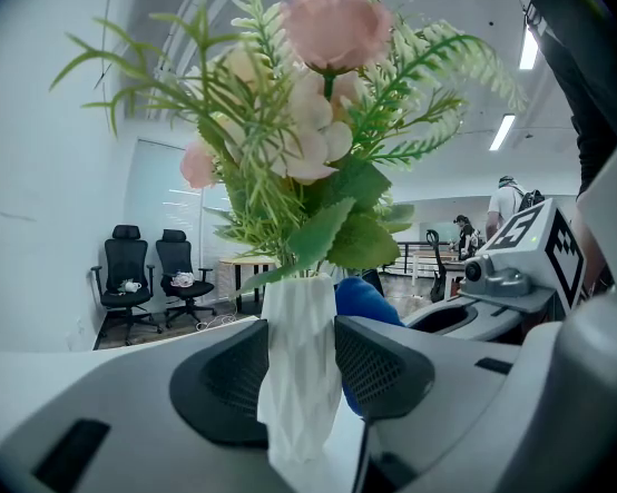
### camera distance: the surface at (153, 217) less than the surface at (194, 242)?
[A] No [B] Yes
B

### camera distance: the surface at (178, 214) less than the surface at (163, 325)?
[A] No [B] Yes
A

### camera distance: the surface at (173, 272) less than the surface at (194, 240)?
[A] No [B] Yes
B

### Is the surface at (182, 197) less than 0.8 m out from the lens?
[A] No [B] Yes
A

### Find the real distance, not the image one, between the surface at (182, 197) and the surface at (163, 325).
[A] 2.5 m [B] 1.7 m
B

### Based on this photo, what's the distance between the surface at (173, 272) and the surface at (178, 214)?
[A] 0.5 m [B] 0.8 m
B

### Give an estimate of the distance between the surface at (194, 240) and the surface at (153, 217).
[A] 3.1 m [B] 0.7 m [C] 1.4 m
B

